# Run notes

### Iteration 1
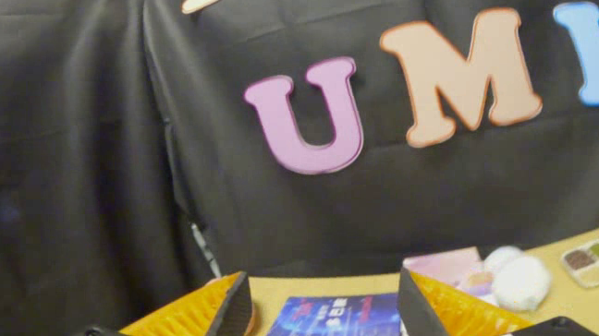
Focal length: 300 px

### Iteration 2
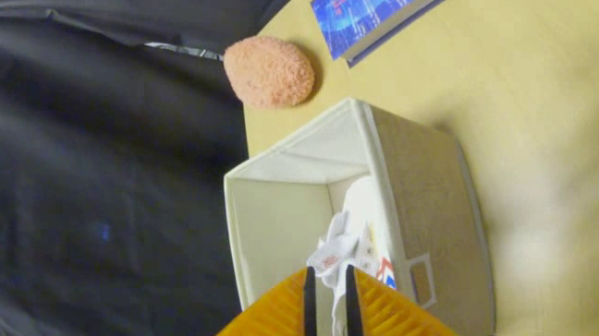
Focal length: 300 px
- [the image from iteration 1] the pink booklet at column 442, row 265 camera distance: 52.2 centimetres
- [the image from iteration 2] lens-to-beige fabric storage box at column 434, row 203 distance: 20.3 centimetres
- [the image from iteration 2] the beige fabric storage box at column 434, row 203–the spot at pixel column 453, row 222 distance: 3.4 centimetres
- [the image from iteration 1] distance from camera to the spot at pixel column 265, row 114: 82.4 centimetres
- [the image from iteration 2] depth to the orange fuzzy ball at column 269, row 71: 44.1 centimetres
